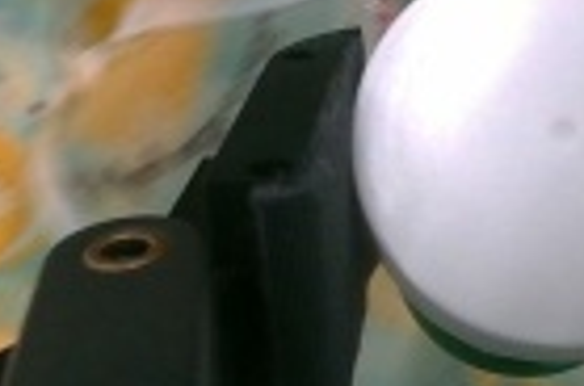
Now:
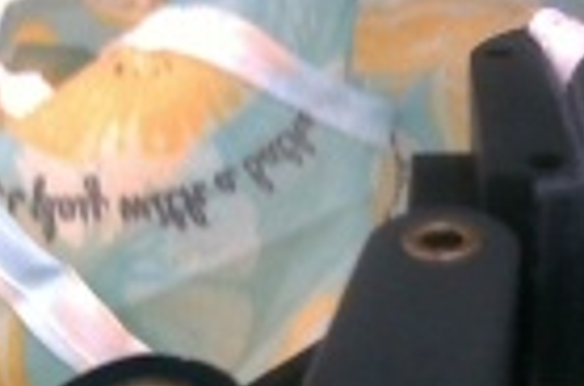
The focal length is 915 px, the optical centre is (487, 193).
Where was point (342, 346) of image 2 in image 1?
on the gripper
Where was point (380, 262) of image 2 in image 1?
on the gripper
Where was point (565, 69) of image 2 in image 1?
moved
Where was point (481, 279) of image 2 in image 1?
on the gripper
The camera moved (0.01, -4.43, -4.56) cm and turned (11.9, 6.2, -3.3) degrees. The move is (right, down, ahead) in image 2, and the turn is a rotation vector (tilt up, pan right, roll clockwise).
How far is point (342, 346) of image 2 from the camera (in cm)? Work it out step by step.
Match in image 1: it moves with the camera, so can't triangulate
Depth by eye ≈ 6.8 cm
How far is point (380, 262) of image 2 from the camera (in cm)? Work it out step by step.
Match in image 1: it moves with the camera, so can't triangulate
Depth by eye ≈ 7.9 cm
